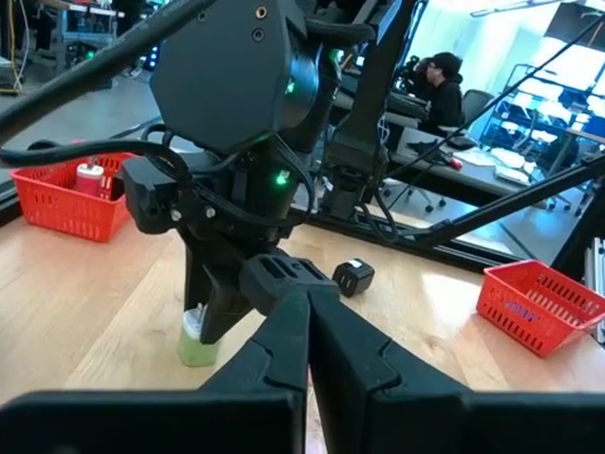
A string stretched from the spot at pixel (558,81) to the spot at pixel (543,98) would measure 254 mm.
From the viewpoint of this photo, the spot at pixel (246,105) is 170 mm away.
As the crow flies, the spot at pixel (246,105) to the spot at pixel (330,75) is 91 mm.
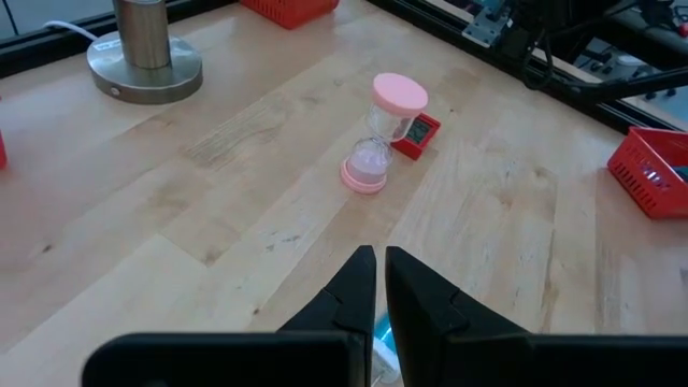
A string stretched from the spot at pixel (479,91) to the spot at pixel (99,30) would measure 467 mm.
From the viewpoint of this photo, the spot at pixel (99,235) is 232 mm away.
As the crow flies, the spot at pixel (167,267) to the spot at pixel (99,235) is 51 mm.
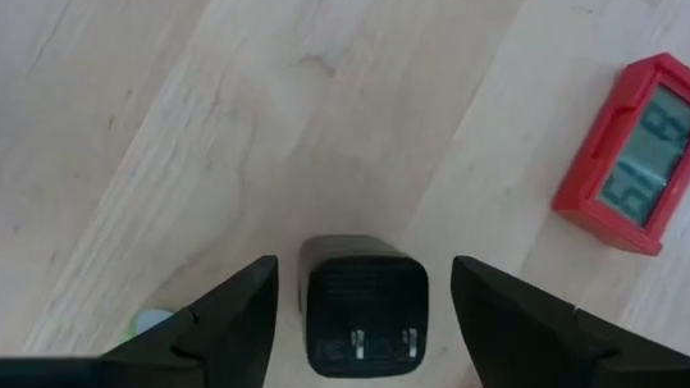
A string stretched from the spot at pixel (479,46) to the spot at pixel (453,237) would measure 66 mm.
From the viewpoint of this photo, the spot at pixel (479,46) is 144 mm away.
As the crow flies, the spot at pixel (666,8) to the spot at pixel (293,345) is 180 mm.
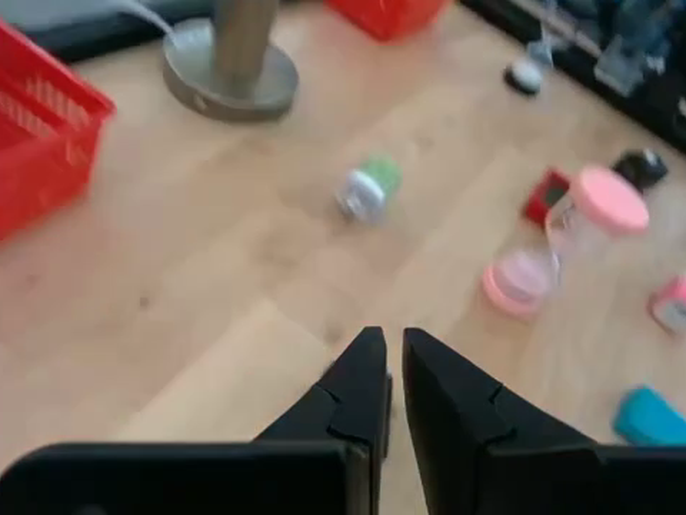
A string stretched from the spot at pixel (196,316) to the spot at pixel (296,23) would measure 326 mm.
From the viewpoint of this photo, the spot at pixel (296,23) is 439 mm away.
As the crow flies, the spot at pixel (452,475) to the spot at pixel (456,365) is 19 mm.
